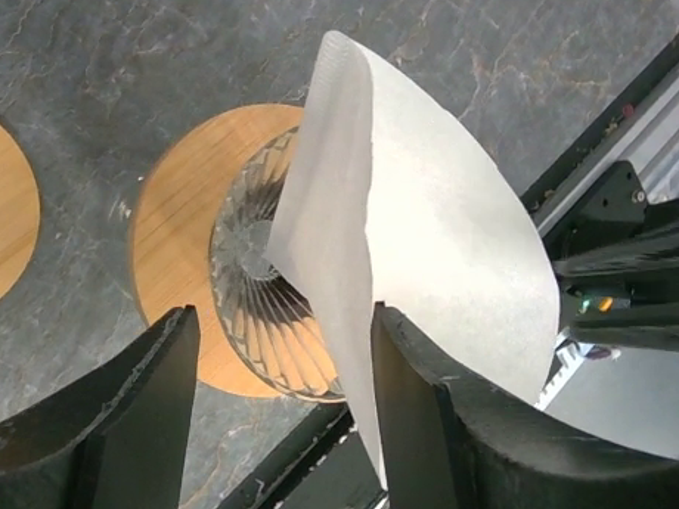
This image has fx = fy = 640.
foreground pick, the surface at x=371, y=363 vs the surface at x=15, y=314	the surface at x=371, y=363
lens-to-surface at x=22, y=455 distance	6.5cm
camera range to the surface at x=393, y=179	16.1cm
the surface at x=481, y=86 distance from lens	50.4cm
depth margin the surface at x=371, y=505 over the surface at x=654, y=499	42.8cm
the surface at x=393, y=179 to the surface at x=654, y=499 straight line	12.4cm
